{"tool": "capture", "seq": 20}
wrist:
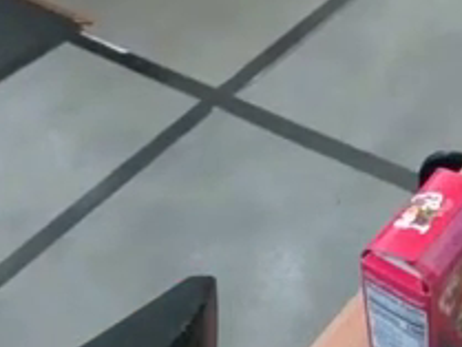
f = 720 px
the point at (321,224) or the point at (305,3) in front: the point at (321,224)
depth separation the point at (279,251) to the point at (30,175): 42 centimetres
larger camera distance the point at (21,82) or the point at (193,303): the point at (21,82)
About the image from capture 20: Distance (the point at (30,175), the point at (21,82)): 52 centimetres
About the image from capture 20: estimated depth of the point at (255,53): 250 centimetres
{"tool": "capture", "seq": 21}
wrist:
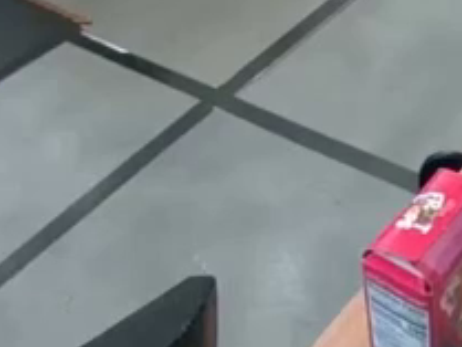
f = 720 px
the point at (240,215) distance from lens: 195 centimetres
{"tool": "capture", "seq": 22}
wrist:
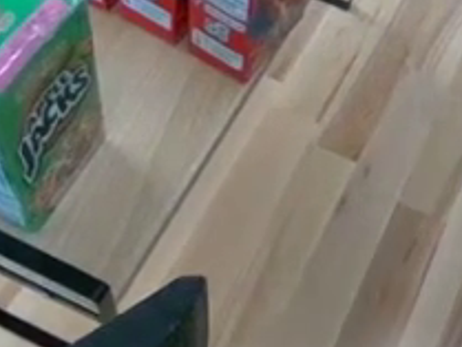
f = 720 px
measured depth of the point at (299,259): 55 centimetres
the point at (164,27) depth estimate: 45 centimetres
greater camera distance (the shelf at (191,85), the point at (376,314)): the point at (376,314)
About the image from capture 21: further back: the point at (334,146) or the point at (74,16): the point at (74,16)
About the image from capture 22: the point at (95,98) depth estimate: 39 centimetres
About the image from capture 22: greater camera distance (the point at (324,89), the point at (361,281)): the point at (324,89)
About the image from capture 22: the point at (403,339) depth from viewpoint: 52 centimetres
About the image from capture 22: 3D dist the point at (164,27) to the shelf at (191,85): 4 centimetres
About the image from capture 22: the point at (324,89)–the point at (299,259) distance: 17 centimetres
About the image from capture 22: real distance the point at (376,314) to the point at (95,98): 27 centimetres
